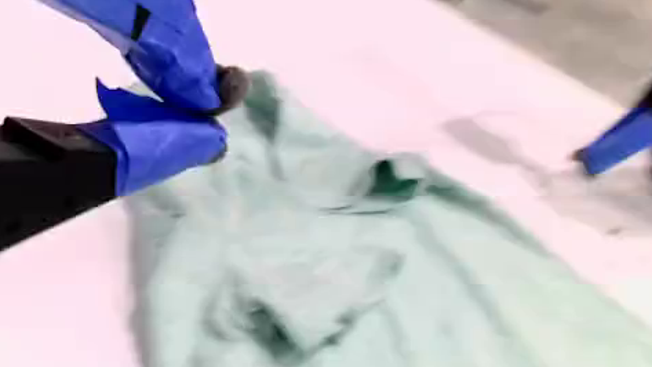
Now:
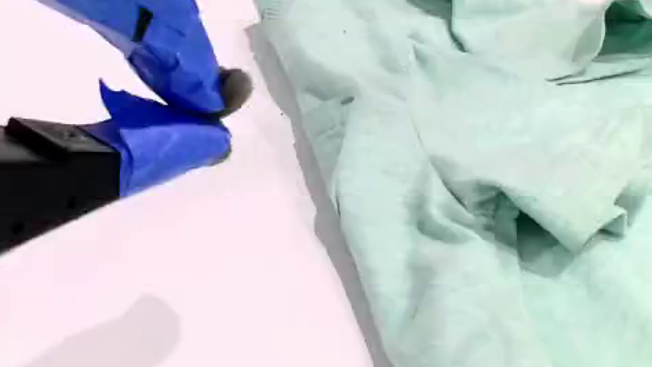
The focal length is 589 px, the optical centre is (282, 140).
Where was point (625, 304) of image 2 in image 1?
out of view
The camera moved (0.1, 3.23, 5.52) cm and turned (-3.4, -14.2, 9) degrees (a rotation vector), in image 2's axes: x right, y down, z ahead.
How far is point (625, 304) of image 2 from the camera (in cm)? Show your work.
Same point in image 1: out of view, so can't triangulate
Estimated depth ≈ 12.8 cm
